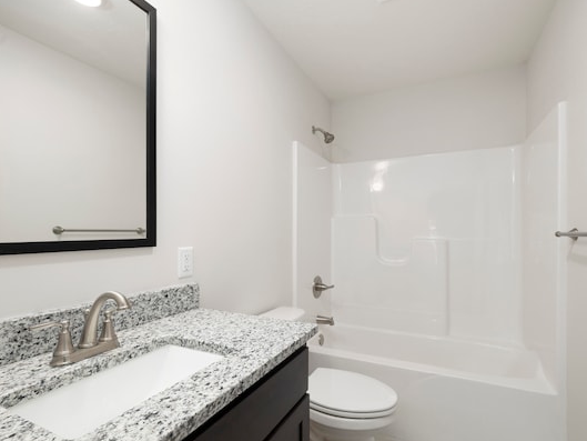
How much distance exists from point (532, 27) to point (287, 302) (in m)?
2.28

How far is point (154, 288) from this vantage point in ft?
3.57

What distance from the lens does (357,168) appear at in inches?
103

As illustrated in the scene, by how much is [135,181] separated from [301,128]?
4.71 ft

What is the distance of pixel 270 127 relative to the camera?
181 cm

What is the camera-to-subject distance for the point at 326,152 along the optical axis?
8.82ft

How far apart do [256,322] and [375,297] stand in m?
1.73

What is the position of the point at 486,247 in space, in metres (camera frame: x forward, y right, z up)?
(2.09, 1.49, -0.21)

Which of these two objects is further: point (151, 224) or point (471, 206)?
point (471, 206)

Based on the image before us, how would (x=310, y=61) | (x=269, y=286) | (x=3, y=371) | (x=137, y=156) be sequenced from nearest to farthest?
(x=3, y=371), (x=137, y=156), (x=269, y=286), (x=310, y=61)

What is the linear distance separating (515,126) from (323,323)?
211 cm

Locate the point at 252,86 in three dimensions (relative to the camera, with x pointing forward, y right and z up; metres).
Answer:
(1.66, -0.22, 0.76)

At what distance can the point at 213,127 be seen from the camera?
1.38 metres

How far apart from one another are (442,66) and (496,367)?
2215 millimetres

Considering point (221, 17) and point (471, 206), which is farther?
point (471, 206)

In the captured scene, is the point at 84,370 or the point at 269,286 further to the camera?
the point at 269,286

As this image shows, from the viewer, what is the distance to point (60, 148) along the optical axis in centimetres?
87

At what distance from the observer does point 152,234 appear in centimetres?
107

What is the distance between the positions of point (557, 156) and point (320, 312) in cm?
186

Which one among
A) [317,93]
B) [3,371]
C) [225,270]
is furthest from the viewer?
[317,93]

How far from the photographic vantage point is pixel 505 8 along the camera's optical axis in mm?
1509

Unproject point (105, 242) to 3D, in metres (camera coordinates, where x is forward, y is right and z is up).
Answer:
(0.95, -0.59, -0.07)

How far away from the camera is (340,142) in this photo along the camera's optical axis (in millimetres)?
2756
